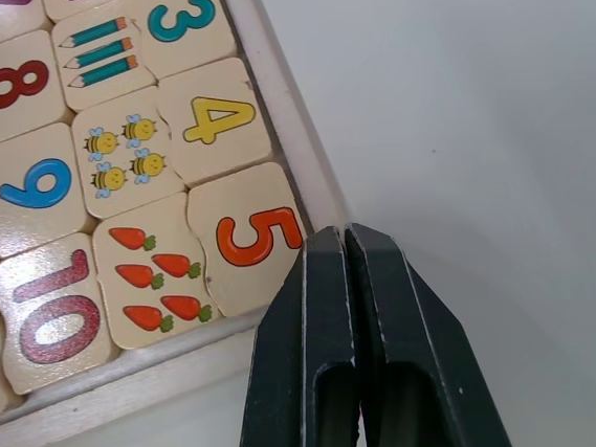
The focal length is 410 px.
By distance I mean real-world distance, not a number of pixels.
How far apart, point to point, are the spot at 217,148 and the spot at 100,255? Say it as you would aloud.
Four centimetres.
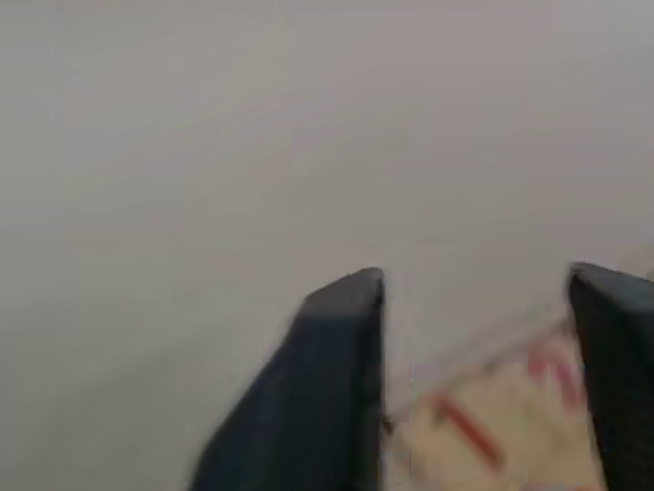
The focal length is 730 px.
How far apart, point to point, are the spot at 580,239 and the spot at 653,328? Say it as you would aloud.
Nineteen centimetres.
